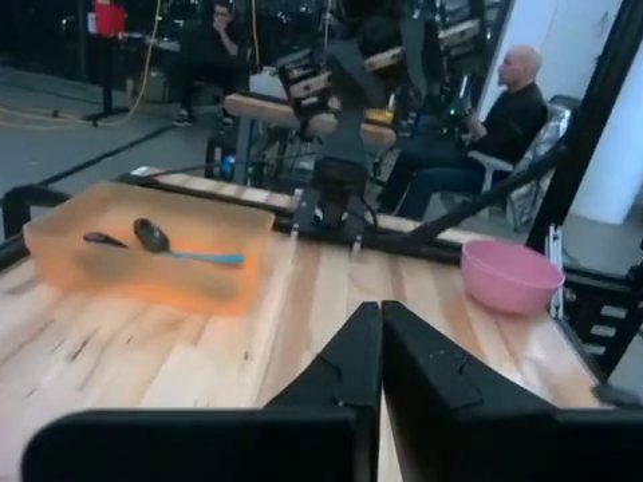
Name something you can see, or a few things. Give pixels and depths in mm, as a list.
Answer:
- spoon [156,240]: 614 mm
- person [490,127]: 2358 mm

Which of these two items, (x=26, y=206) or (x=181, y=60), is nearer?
(x=26, y=206)

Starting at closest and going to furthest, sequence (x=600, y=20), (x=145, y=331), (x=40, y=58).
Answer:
(x=145, y=331) → (x=600, y=20) → (x=40, y=58)

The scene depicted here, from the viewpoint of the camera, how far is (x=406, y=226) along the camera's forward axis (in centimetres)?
88.3

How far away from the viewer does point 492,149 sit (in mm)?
2365

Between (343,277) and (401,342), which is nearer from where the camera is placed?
(401,342)

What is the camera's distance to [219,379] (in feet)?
1.39

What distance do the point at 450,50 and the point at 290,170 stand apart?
3.10 m

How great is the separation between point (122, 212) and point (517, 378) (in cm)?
59.2

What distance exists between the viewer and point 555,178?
0.68m

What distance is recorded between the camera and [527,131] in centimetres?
228.7

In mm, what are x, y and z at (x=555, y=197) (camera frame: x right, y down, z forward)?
(387, -72, 694)

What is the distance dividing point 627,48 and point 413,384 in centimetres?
71.4

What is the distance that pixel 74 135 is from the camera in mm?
3780

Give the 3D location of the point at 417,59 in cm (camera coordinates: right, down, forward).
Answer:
(7.9, -14.9, 35.2)

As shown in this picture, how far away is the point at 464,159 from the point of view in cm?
249.4

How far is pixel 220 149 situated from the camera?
272.5 centimetres

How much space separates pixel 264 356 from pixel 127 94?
5.08m
